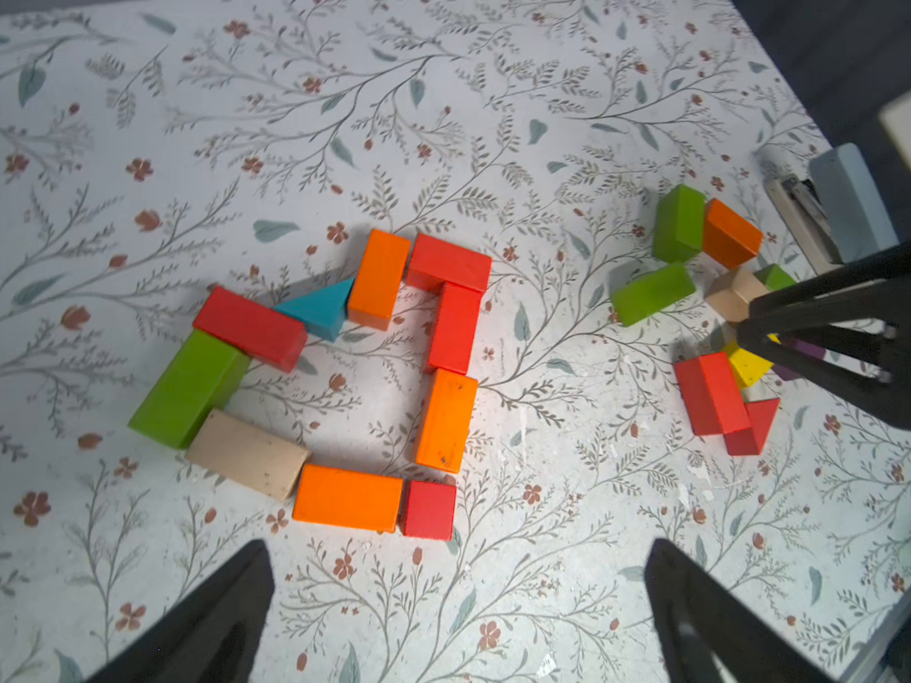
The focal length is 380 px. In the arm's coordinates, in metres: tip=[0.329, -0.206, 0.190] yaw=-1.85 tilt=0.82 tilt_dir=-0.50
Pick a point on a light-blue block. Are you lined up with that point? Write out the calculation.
Light-blue block: pixel (318, 309)
Where the gripper would land if lowered vertically: (401, 511)
Error right in the picture ~ -0.059 m
Error up in the picture ~ 0.115 m
Picture right, in the arm's axes = (cos(yaw), sin(yaw)) = (cos(-1.85), sin(-1.85)) = (-0.276, -0.961)
Picture up, in the arm's axes = (-sin(yaw), cos(yaw)) = (0.961, -0.276)
Move = error right * picture right + error up * picture up = -0.059 * (-0.276, -0.961) + 0.115 * (0.961, -0.276) = (0.127, 0.025) m
Target = tip + move = (0.329, -0.206) + (0.127, 0.025) = (0.456, -0.181) m
Length of the move = sqrt(0.127**2 + 0.025**2) = 0.129 m
Lined up (within 0.02 m)? 0.129 >= 0.02, so no
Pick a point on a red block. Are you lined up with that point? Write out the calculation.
Red block: pixel (254, 328)
Where the gripper would land if lowered vertically: (401, 511)
Error right in the picture ~ -0.095 m
Error up in the picture ~ 0.101 m
Picture right, in the arm's axes = (cos(yaw), sin(yaw)) = (cos(-1.85), sin(-1.85)) = (-0.276, -0.961)
Picture up, in the arm's axes = (-sin(yaw), cos(yaw)) = (0.961, -0.276)
Move = error right * picture right + error up * picture up = -0.095 * (-0.276, -0.961) + 0.101 * (0.961, -0.276) = (0.123, 0.063) m
Target = tip + move = (0.329, -0.206) + (0.123, 0.063) = (0.452, -0.143) m
Length of the move = sqrt(0.123**2 + 0.063**2) = 0.138 m
Lined up (within 0.02 m)? 0.138 >= 0.02, so no
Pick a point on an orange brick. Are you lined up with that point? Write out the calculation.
Orange brick: pixel (372, 300)
Where the gripper would land if lowered vertically: (401, 511)
Error right in the picture ~ -0.025 m
Error up in the picture ~ 0.125 m
Picture right, in the arm's axes = (cos(yaw), sin(yaw)) = (cos(-1.85), sin(-1.85)) = (-0.276, -0.961)
Picture up, in the arm's axes = (-sin(yaw), cos(yaw)) = (0.961, -0.276)
Move = error right * picture right + error up * picture up = -0.025 * (-0.276, -0.961) + 0.125 * (0.961, -0.276) = (0.127, -0.010) m
Target = tip + move = (0.329, -0.206) + (0.127, -0.010) = (0.456, -0.216) m
Length of the move = sqrt(0.127**2 + (-0.010)**2) = 0.127 m
Lined up (within 0.02 m)? 0.127 >= 0.02, so no
